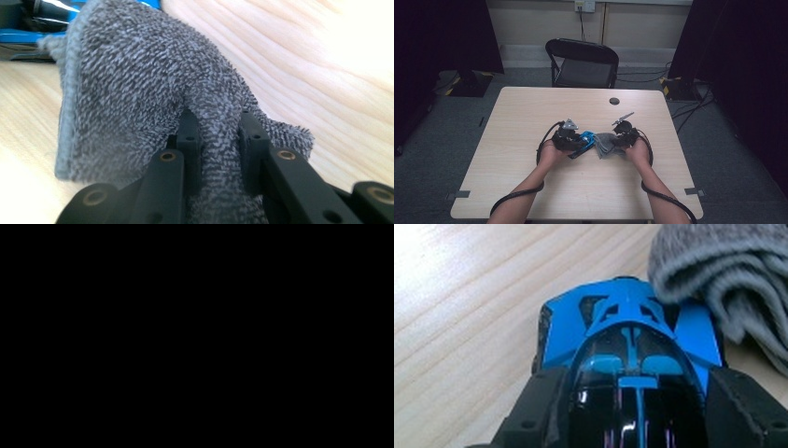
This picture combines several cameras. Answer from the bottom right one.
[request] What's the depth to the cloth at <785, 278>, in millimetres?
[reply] 132 millimetres
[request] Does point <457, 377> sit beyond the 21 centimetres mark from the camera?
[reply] No
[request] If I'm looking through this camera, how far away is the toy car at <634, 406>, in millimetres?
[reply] 91 millimetres
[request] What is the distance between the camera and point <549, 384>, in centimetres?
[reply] 8.8 centimetres
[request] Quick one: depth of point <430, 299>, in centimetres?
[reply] 16.8 centimetres
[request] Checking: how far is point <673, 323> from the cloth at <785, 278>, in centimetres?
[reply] 4.5 centimetres
